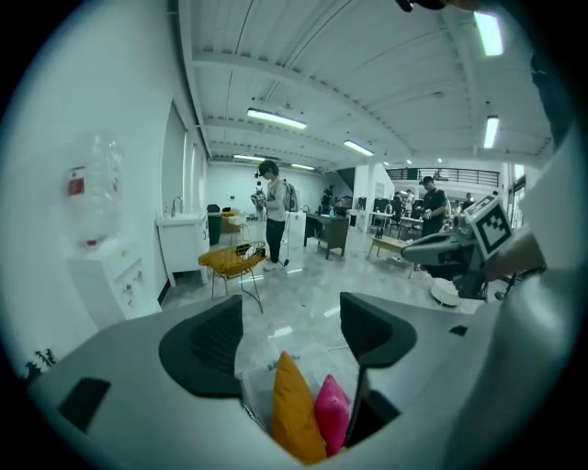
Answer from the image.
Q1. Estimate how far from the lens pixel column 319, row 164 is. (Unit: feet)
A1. 17.5 feet

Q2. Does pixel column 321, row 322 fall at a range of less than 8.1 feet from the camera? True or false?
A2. true

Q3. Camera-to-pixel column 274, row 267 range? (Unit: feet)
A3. 6.5 feet

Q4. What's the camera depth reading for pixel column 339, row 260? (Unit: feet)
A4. 7.7 feet

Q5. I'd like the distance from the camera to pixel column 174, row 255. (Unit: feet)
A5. 4.0 feet

